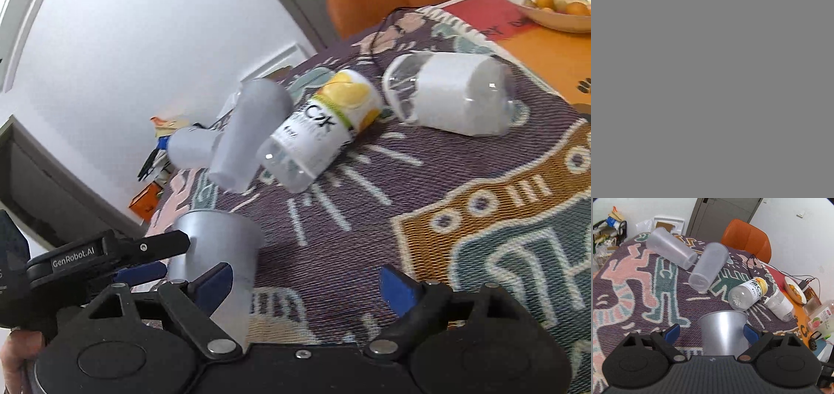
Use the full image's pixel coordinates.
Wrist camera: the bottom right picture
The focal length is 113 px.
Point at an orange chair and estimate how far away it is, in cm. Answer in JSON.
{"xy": [747, 237], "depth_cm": 73.6}
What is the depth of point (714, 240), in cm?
158.0
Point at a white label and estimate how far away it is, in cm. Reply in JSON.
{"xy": [779, 305], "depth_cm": 28.7}
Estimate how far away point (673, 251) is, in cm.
26.2
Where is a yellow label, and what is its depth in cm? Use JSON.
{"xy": [757, 288], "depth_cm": 25.9}
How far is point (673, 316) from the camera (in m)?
0.20
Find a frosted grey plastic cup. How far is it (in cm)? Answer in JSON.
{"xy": [723, 334], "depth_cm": 14.2}
